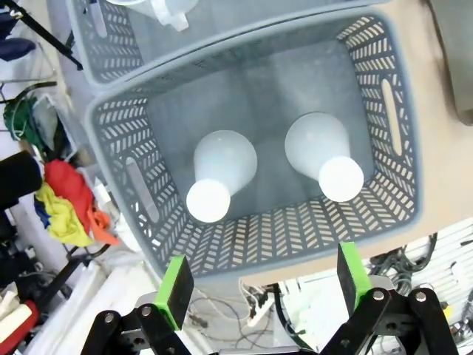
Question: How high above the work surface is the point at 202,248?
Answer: 69 mm.

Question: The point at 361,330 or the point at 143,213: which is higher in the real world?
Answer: The point at 361,330.

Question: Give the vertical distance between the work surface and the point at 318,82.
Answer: 0 mm.

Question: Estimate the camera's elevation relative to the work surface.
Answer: 348 mm.

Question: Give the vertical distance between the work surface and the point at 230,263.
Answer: 106 mm.

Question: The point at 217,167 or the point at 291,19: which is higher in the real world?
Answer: The point at 291,19.

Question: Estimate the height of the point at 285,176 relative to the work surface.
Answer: 0 mm.

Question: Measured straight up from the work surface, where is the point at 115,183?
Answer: 116 mm.

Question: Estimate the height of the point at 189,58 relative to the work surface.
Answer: 119 mm.

